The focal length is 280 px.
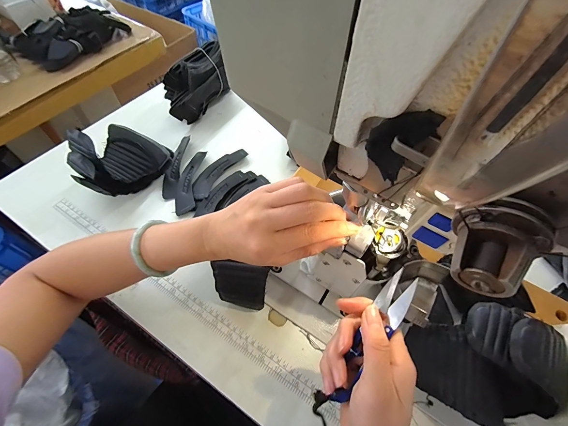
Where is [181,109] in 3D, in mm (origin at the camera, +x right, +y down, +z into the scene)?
(-190, -192, 513)

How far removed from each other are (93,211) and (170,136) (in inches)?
7.63

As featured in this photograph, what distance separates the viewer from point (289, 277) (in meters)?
0.391

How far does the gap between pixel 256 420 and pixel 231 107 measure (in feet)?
1.776

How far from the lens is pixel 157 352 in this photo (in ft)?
1.368

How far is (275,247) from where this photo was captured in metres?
0.209

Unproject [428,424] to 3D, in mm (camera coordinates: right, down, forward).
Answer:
(166, 243, 317)

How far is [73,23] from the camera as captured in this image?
57.7cm

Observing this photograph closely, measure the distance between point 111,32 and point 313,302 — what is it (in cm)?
75.3

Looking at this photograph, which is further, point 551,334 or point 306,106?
point 551,334

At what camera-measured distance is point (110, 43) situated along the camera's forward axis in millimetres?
632

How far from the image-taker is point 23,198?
447mm

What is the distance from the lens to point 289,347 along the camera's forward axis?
1.171 feet

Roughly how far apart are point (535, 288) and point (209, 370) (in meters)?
0.470

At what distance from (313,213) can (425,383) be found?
242 mm

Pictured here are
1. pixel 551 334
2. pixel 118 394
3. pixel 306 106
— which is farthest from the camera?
pixel 118 394

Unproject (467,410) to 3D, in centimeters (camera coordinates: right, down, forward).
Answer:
(18.4, 19.7, 27.7)

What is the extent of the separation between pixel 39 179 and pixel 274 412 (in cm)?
51.0

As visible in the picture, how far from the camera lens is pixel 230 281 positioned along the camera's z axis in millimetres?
355

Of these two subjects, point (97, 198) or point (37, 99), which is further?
point (37, 99)

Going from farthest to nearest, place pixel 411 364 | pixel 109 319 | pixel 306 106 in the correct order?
pixel 109 319 > pixel 411 364 > pixel 306 106

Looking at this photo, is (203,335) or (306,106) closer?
(306,106)

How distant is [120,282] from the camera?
314 mm
